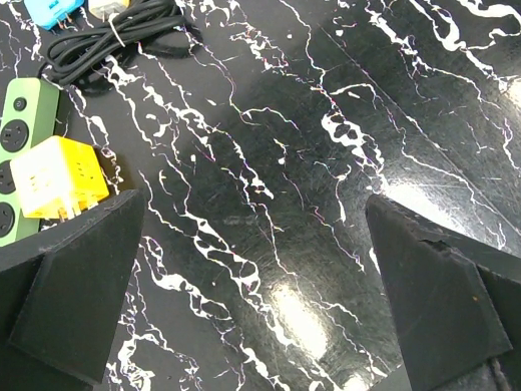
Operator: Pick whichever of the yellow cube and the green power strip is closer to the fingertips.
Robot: yellow cube
